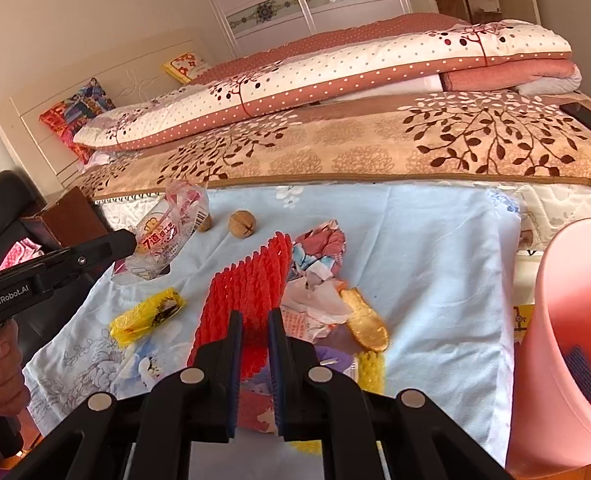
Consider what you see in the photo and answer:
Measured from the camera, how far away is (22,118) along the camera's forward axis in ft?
3.020

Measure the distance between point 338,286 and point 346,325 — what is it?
1.35 inches

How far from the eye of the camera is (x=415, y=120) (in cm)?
48.3

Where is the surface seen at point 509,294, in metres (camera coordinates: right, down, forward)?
(0.187, 0.045, 0.208)

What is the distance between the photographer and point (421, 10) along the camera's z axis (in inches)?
73.42

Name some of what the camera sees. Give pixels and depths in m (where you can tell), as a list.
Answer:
- golden wrapper (366, 322): 0.233 m
- cloth (429, 254): 0.276 m
- yellow wrapper (149, 315): 0.290 m
- yellow foam net (371, 368)
- pink bin (576, 303)
- red foam net (249, 293)

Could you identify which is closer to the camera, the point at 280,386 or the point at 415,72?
the point at 280,386

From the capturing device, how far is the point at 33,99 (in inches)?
37.82

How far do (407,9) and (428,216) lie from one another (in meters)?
2.473

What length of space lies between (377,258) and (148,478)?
28.2 cm

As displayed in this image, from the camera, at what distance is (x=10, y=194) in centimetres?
89.1

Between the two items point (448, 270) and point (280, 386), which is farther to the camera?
point (448, 270)

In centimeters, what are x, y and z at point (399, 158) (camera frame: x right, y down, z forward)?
(16.7, -12.8, 44.6)

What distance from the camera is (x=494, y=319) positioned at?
19.1 cm

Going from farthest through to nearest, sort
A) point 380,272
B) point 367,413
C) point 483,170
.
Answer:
point 483,170, point 380,272, point 367,413

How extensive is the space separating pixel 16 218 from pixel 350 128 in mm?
1406

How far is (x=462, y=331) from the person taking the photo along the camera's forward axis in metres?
0.201

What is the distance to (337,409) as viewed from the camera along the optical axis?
0.214ft
